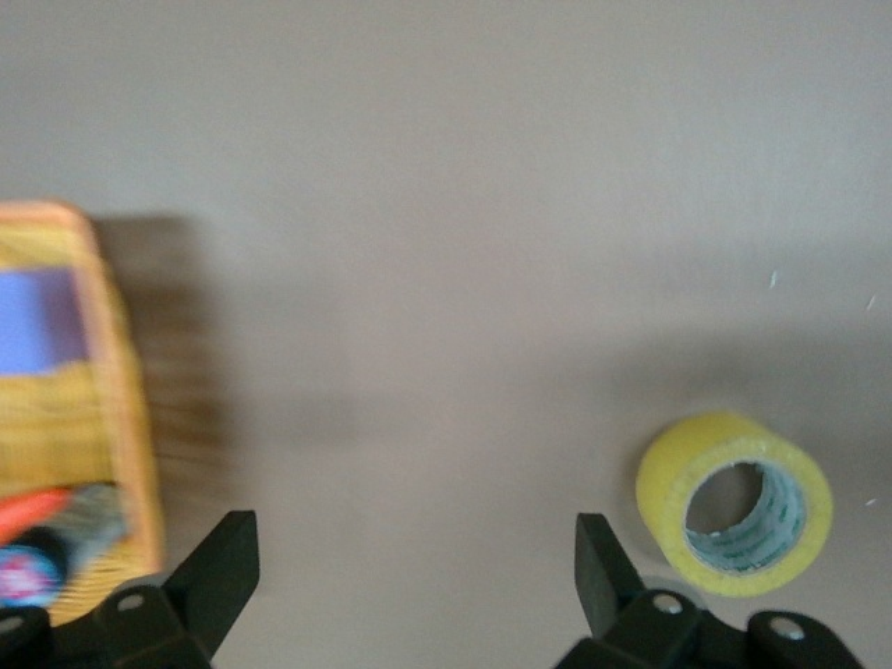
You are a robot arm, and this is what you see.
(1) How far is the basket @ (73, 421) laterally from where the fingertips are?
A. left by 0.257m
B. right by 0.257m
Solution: A
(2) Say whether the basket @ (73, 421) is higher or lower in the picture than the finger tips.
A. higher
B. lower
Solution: A
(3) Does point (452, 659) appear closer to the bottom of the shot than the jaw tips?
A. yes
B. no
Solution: A
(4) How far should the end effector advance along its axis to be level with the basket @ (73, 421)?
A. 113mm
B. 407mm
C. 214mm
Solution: C
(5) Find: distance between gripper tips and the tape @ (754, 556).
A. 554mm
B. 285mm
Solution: B
